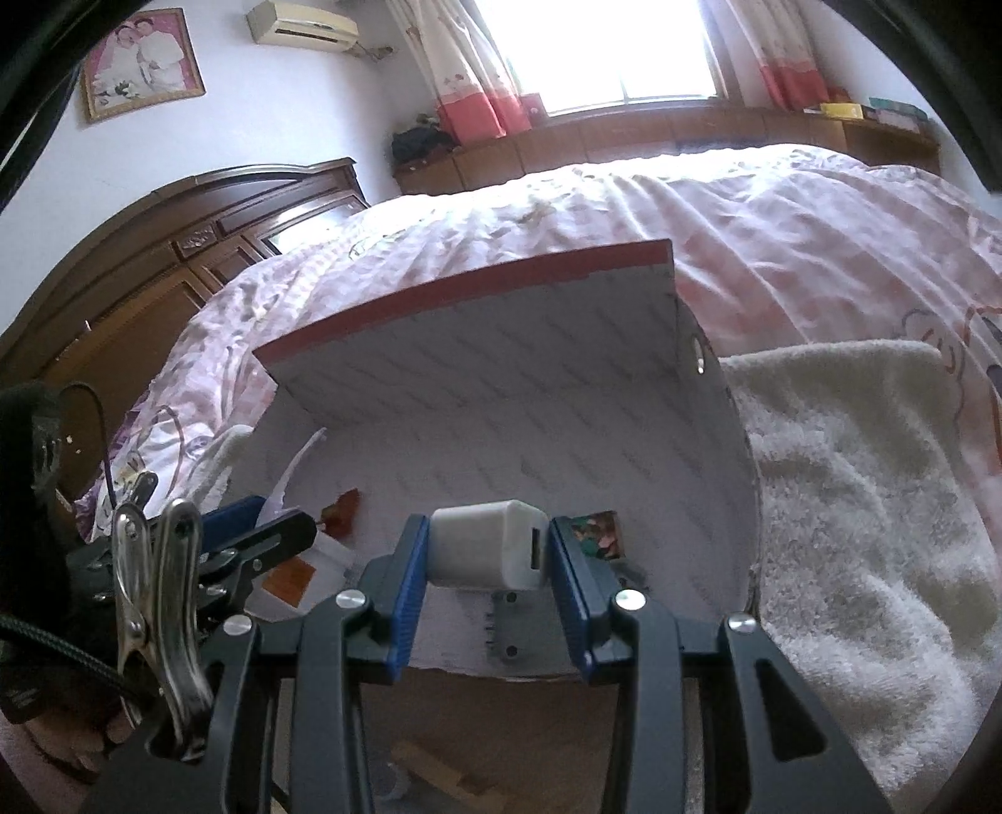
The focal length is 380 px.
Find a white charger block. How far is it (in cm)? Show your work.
Position in the image: (485, 546)
Endpoints: (488, 503), (488, 589)
Apparent span = 589 - 503 = 86 px
Physical span ≈ 2.5 cm
Depth = focal length × physical span / apparent span = 380 × 2.5 / 86 = 11.0 cm
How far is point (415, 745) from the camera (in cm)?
11.7
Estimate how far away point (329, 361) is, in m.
0.24
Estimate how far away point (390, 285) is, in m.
0.45
